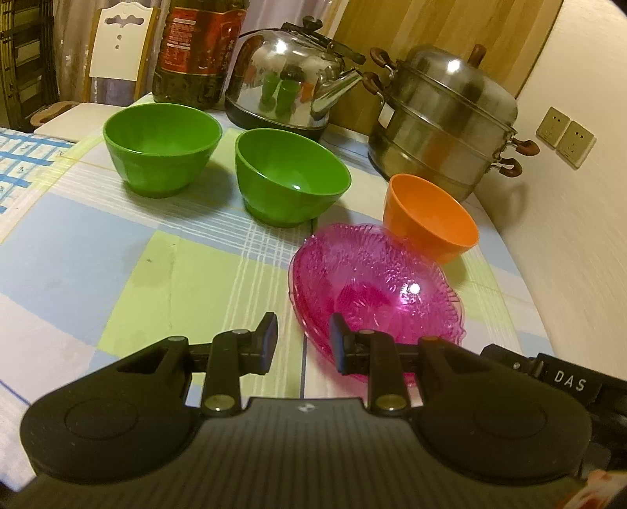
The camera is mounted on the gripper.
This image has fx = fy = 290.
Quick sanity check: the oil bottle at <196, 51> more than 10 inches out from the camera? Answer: Yes.
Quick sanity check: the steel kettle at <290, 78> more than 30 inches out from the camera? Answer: No.
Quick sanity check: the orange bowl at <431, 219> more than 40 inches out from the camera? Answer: No.
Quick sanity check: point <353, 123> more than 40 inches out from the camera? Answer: No.
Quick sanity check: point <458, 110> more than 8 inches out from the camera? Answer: Yes.
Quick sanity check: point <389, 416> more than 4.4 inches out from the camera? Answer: No.
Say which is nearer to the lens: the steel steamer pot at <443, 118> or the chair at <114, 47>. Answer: The steel steamer pot.
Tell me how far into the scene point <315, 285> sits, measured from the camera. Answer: ~10.8 inches.
